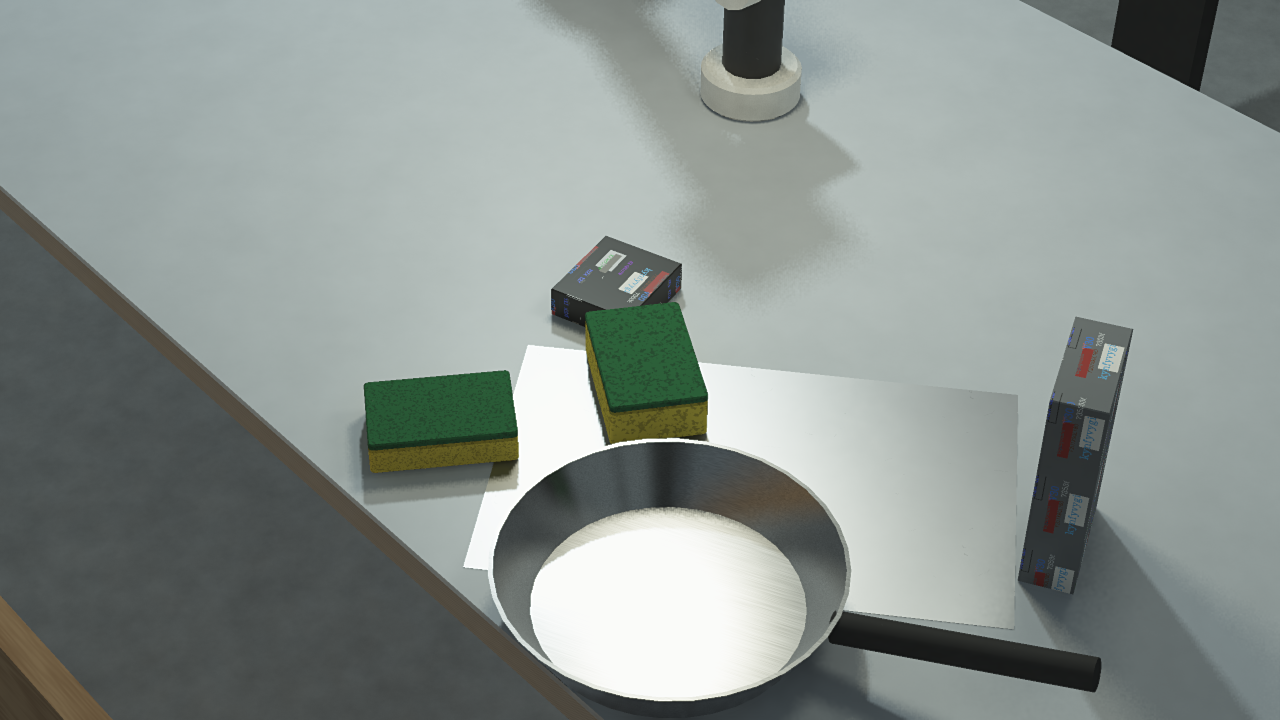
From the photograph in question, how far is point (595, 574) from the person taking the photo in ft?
4.742

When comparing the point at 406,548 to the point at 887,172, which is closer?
the point at 406,548

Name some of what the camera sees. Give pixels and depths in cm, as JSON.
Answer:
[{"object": "sponge", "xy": [440, 421], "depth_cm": 152.6}, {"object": "pan", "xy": [701, 583], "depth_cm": 144.0}]

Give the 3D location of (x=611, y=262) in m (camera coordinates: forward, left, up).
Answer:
(1.674, 0.023, 0.077)

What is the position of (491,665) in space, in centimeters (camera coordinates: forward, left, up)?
(260.0, 18.2, -37.5)

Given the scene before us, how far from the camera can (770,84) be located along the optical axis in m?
1.855

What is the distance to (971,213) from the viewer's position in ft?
5.814

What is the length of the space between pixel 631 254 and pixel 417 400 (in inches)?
9.37

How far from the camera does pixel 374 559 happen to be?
8.974 feet

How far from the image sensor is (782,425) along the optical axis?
1.568 m

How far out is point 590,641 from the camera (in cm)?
139.9

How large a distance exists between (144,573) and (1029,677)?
5.432 feet

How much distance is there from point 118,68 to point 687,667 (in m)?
0.880

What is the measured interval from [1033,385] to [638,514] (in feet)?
1.094

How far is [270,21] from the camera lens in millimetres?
1994

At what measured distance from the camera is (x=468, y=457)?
1.527 metres

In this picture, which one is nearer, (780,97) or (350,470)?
(350,470)

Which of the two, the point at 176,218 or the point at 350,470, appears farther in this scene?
the point at 176,218
